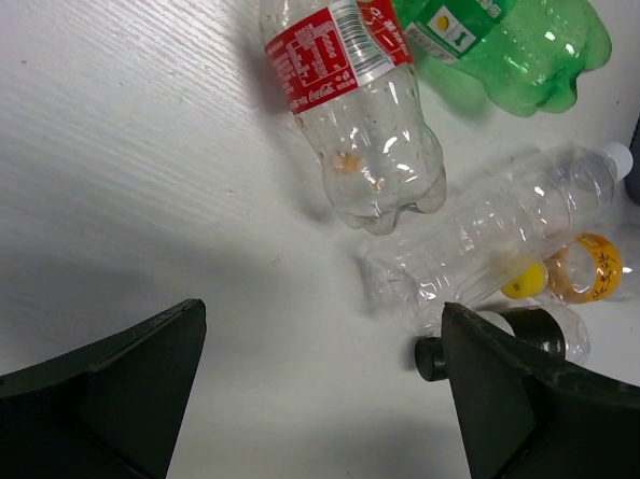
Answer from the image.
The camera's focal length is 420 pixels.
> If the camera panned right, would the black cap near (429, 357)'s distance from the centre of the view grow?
No.
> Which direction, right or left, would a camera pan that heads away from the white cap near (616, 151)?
Left.
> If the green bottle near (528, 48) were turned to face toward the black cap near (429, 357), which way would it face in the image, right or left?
Left.
